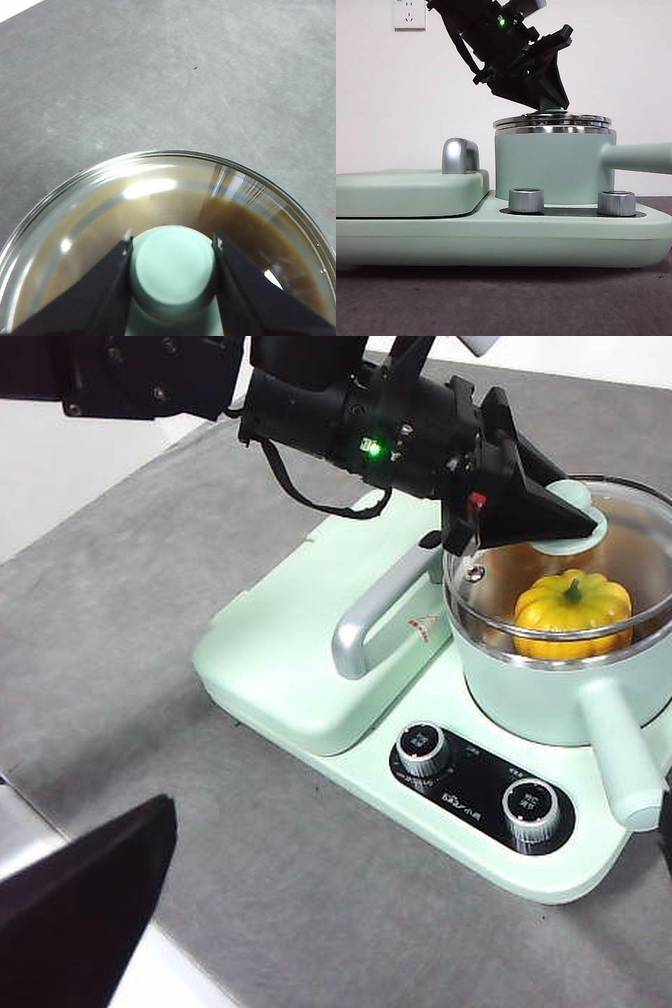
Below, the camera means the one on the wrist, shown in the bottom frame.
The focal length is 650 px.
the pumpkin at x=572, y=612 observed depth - 44 centimetres.
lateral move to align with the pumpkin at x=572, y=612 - Right 10 centimetres.
